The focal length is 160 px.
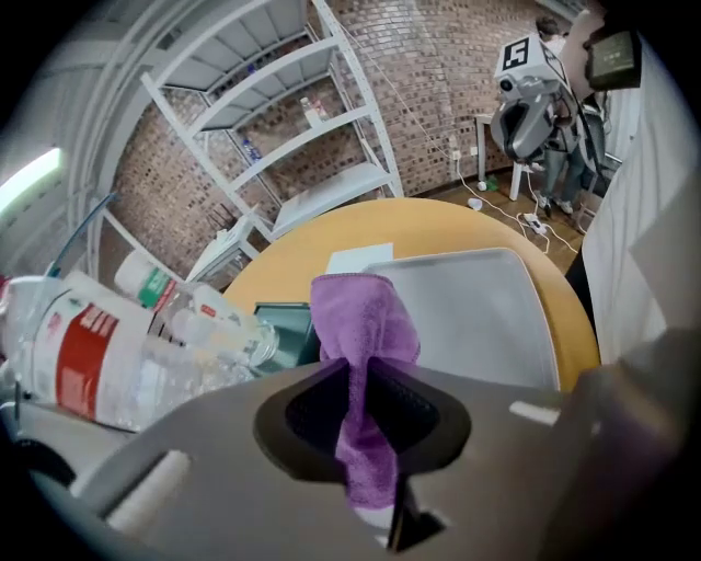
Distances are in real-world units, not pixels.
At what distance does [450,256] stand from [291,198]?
1.535m

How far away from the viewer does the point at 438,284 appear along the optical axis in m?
0.245

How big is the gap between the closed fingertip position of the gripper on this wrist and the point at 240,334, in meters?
0.156

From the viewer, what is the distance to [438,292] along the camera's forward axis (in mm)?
238

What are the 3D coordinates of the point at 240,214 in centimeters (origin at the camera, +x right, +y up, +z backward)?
(-117.8, 66.2, -145.7)

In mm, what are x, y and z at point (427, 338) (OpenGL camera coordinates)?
(102, -83, -208)

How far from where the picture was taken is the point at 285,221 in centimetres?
109.4

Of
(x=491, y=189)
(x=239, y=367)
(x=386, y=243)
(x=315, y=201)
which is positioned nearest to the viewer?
(x=239, y=367)

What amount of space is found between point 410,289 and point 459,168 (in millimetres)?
1919

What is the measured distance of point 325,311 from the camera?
11.0cm

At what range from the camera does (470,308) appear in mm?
204

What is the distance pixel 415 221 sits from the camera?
0.375 metres

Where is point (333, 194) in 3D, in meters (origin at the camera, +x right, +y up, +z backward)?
(-0.137, 0.569, -1.049)

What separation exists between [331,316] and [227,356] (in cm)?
16.3

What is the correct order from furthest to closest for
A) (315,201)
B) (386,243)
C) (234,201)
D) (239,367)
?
(315,201) → (234,201) → (386,243) → (239,367)

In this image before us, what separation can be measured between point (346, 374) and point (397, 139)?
174.0cm

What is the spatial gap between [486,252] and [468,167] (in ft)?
6.240

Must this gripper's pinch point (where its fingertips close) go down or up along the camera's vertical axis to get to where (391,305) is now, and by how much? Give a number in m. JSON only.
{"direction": "up", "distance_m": 0.034}

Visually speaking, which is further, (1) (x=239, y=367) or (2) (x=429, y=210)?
(2) (x=429, y=210)

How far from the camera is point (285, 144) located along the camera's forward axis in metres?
0.706

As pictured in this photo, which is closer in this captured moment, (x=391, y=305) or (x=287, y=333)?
(x=391, y=305)

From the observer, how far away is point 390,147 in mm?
801

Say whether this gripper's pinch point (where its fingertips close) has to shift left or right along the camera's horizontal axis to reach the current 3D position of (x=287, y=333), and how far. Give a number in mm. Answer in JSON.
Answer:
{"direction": "left", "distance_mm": 107}

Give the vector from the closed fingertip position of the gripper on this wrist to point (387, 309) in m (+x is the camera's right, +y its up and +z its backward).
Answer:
(0.015, 0.031, -0.002)

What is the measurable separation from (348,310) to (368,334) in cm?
2.0

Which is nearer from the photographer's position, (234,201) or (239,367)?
(239,367)

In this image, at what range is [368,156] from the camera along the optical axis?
121.1cm
